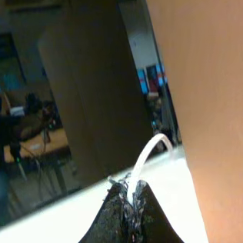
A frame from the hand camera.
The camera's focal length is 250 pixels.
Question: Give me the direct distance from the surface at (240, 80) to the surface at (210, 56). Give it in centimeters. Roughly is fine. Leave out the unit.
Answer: 5

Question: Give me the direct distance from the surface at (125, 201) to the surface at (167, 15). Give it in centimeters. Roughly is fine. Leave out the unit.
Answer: 34

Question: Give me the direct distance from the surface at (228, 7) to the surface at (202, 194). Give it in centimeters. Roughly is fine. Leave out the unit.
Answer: 31

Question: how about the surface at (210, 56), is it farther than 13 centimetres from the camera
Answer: yes

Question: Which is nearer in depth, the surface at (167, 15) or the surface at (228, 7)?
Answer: surface at (228, 7)

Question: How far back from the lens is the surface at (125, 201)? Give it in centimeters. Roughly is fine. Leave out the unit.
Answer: 8

